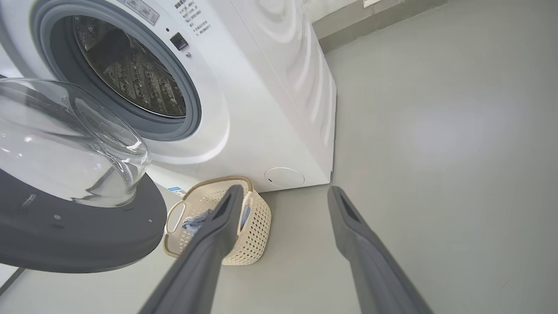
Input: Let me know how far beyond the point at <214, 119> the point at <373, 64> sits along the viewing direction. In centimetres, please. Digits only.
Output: 32.5
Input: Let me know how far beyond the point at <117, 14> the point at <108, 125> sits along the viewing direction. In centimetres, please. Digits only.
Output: 6.1
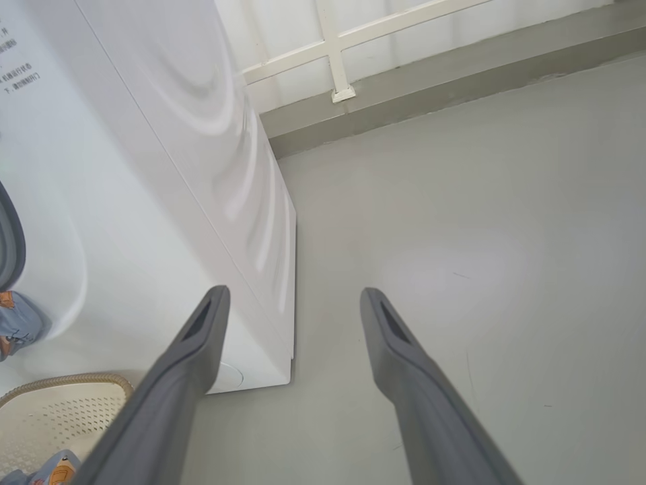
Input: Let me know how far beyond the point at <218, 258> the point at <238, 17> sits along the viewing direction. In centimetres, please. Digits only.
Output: 51.5
